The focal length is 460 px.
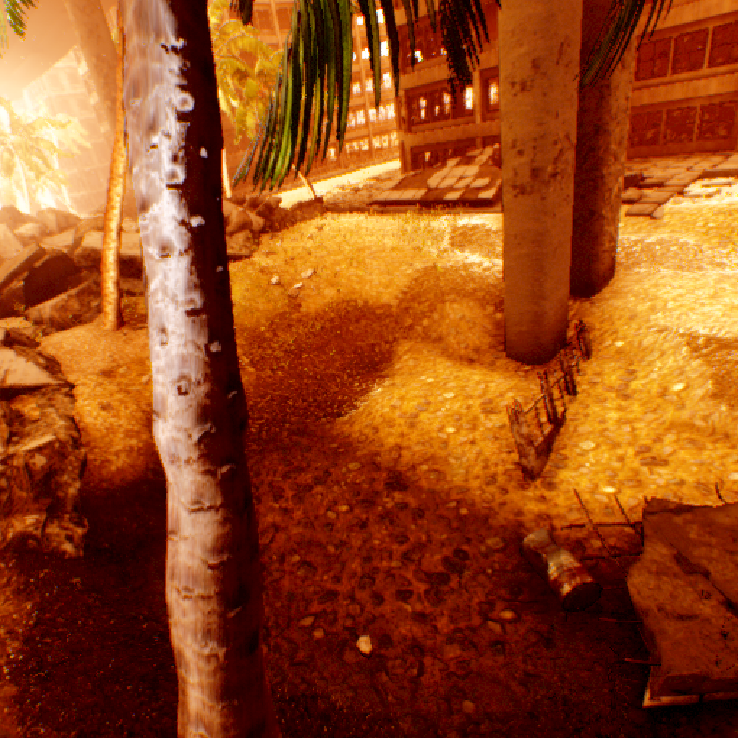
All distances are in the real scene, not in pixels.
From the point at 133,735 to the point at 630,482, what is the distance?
833 cm

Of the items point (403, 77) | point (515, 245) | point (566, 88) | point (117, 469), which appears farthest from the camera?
point (403, 77)

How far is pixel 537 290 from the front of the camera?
11.5 metres

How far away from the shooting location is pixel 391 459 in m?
10.1

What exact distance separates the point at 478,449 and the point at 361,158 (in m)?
48.8

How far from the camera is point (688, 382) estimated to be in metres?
10.3

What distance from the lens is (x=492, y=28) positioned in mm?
36364

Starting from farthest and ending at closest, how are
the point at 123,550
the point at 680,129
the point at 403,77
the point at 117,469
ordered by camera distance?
the point at 680,129
the point at 403,77
the point at 117,469
the point at 123,550

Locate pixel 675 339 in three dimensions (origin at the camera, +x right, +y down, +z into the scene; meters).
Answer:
(7.01, -0.68, 11.35)

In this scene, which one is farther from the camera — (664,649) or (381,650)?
(381,650)

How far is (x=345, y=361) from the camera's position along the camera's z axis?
13712 millimetres

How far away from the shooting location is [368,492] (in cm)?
911

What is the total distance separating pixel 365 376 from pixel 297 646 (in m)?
8.12

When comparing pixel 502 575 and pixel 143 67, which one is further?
pixel 502 575

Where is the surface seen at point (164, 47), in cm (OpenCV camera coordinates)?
(-66, -103, 143)

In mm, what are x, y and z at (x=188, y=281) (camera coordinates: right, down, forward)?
(-620, -299, 1537)

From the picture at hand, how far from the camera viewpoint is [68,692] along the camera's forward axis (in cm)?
503

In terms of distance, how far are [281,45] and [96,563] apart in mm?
47844

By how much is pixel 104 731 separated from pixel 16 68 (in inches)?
2457

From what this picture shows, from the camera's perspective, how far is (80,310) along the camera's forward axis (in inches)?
493

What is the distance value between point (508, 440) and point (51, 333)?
12.1 meters

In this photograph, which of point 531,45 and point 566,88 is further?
point 566,88

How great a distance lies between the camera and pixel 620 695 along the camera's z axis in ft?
17.2
